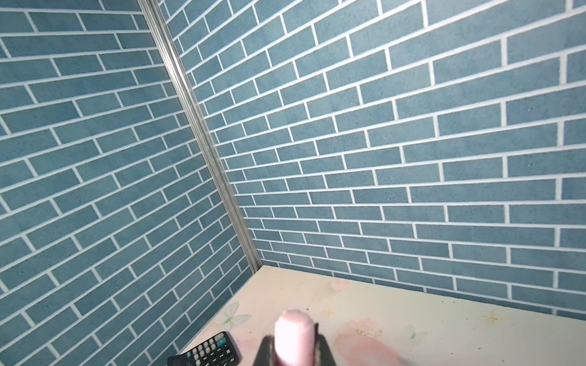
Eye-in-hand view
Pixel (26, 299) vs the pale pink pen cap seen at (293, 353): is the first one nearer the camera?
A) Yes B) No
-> B
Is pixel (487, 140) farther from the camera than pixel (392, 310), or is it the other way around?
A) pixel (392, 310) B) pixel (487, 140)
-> A
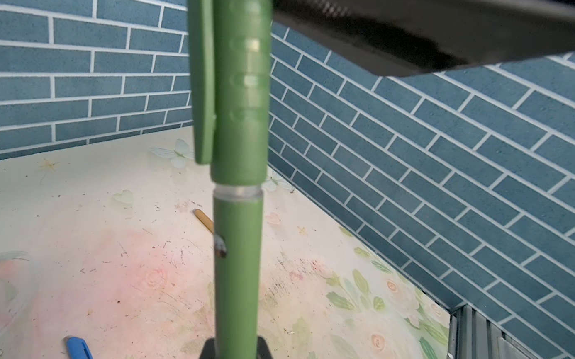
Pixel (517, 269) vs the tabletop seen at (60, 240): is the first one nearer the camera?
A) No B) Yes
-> A
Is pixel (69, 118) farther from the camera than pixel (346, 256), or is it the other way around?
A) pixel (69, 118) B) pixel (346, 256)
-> B
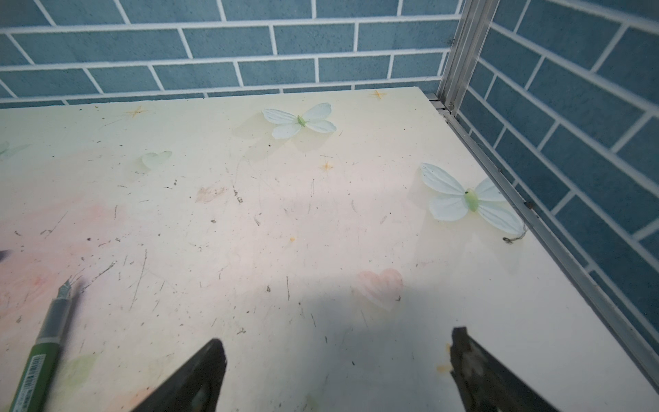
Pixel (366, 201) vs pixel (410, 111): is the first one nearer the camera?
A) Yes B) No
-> A
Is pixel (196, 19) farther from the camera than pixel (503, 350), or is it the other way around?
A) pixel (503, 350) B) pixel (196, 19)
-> B
